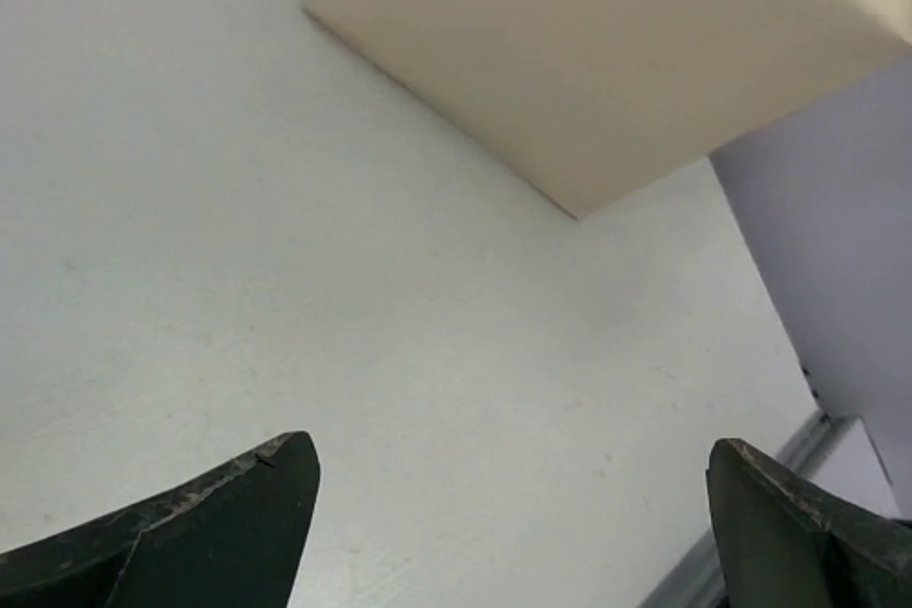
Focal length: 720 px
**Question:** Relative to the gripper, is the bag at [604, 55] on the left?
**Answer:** No.

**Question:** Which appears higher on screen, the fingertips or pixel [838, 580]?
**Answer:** The fingertips.

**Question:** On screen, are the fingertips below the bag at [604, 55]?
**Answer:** Yes.

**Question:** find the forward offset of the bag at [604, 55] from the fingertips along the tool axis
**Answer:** 13.6 inches.

